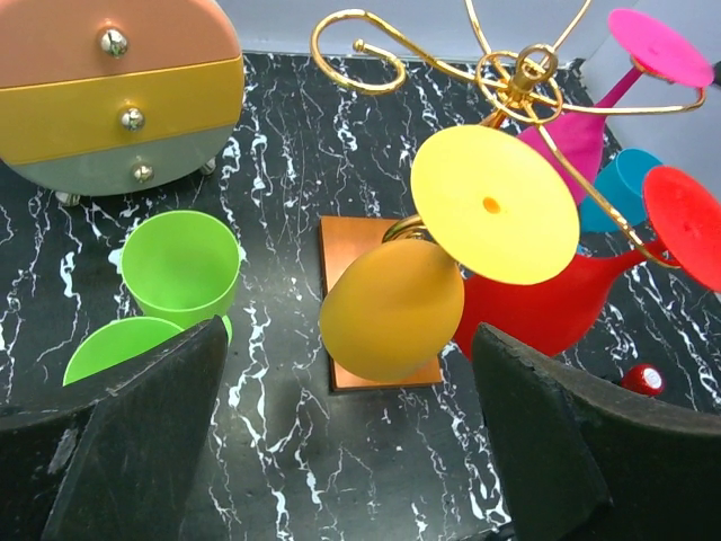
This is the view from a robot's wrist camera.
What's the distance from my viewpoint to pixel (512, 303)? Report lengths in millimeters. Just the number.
297
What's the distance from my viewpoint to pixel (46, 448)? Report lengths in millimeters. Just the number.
63
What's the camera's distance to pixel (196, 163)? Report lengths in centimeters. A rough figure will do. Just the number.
50
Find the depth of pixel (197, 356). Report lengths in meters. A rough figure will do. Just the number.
0.12
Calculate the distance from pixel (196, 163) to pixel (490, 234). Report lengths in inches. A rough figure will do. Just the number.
17
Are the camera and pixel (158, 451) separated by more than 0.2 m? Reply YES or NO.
NO.
